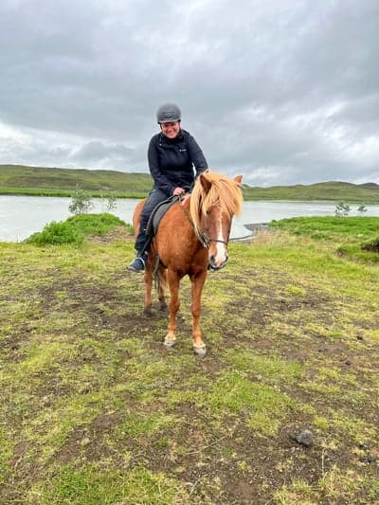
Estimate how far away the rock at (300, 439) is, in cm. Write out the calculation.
Endpoints: (289, 437), (313, 437)
Physical size ≈ 21.1 cm
Size in the image = 313 - 289 = 24 px
Focal length ≈ 340 px
Depth = focal length · physical size / size in the image = 340 · 21.1 / 24 = 298.9 cm
